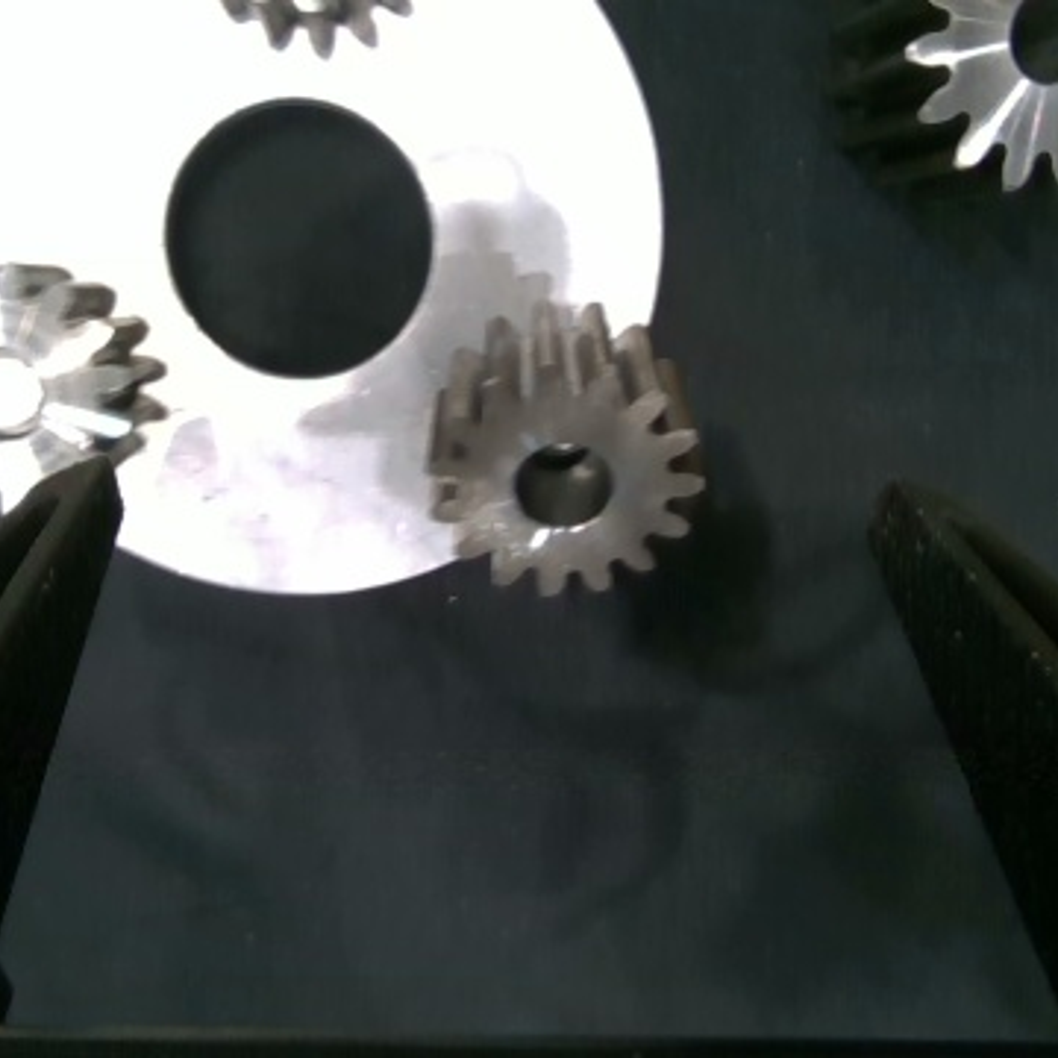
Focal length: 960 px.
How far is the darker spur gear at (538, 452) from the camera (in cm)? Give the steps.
Real span ≈ 4.2 cm
Edge pixels: (430, 466), (695, 433)
Span in pixels = √((695 - 430)² + (466 - 433)²) = 267 px
Depth = focal length · real span / span in pixels = 960 · 4.2 / 267 = 15.1 cm
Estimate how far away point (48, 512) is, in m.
0.11
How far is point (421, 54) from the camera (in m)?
0.17
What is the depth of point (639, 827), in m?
0.23
